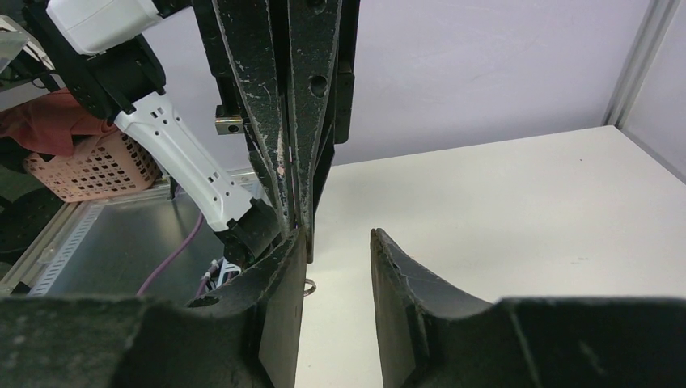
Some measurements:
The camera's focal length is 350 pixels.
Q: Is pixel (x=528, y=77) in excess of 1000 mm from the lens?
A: Nope
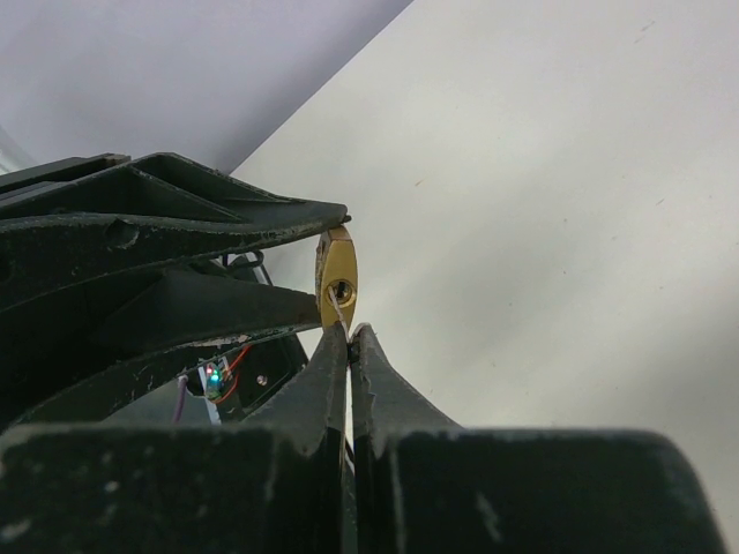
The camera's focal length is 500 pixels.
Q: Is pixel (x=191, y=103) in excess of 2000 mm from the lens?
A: Nope
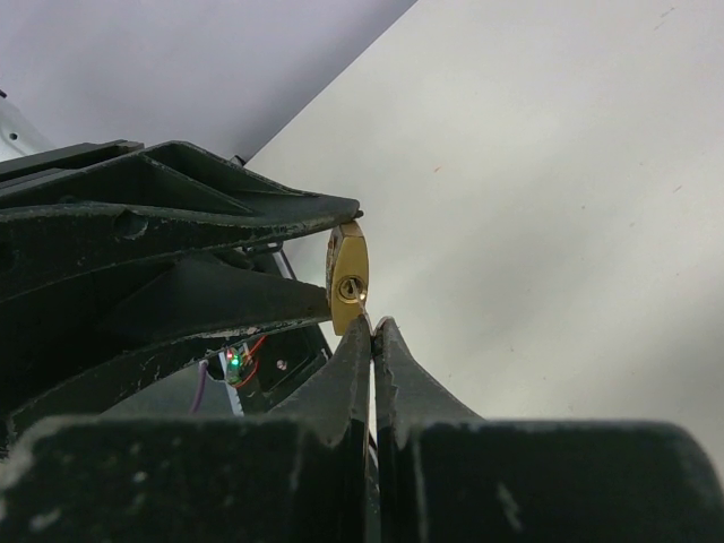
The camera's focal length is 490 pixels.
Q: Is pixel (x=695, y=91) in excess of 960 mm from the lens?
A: Nope
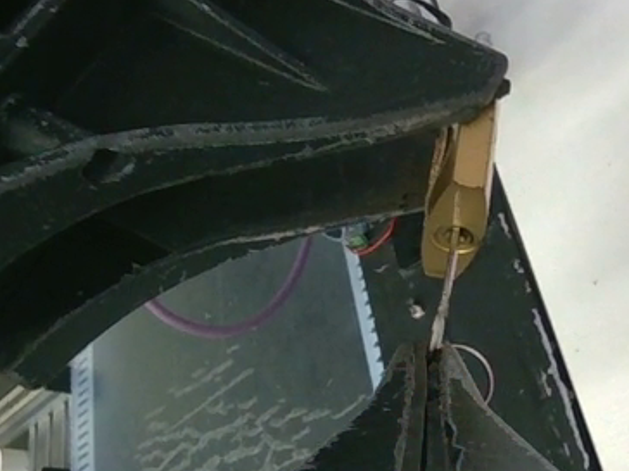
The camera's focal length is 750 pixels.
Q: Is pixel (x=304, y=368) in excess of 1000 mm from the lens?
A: Nope
